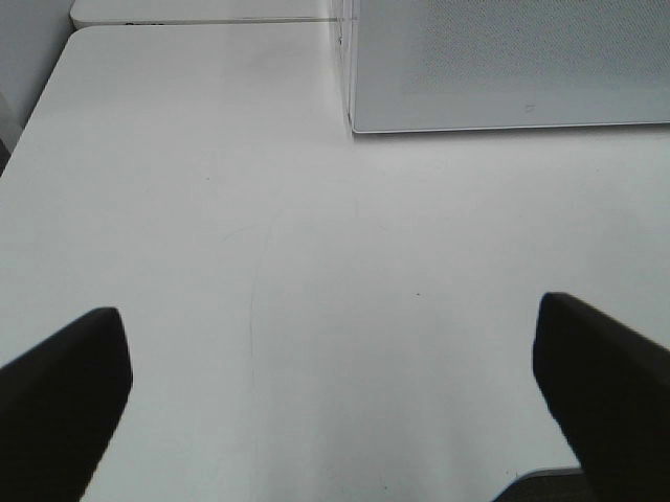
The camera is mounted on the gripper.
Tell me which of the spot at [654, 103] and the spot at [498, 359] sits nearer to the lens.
spot at [498, 359]

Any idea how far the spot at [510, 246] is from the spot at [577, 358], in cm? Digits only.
36.1

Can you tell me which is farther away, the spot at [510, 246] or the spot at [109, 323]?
spot at [510, 246]

